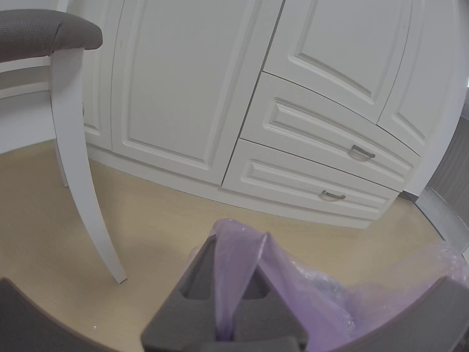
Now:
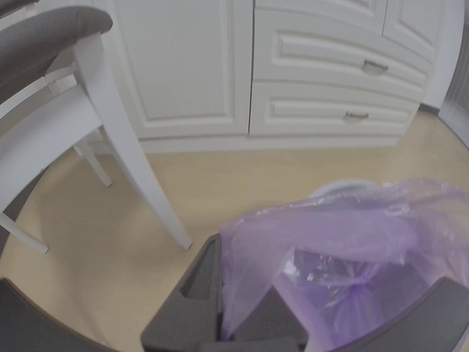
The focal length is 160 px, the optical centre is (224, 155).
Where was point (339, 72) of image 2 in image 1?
[325, 150]
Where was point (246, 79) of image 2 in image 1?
[233, 134]
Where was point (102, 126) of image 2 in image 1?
[56, 139]
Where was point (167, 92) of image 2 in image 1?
[154, 120]
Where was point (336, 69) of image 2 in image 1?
[323, 148]
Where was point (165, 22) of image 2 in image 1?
[176, 55]
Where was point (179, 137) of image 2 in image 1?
[152, 166]
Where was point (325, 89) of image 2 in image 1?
[307, 164]
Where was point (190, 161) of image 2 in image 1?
[155, 194]
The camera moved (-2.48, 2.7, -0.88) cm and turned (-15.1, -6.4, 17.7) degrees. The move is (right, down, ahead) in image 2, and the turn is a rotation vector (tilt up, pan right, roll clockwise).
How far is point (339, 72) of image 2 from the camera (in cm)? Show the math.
Match in image 1: (325, 150)
Lens distortion: too large to triangulate
Estimated depth ≈ 37.4 cm
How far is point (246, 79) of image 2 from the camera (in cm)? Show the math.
Match in image 1: (233, 134)
Lens distortion: small
Without the rotation = (233, 134) rotated by (15.1, 6.4, -17.7) degrees = (238, 84)
Disparity in x = 238 - 246 = -8 px, too small to triangulate
Estimated depth ≈ 40.9 cm
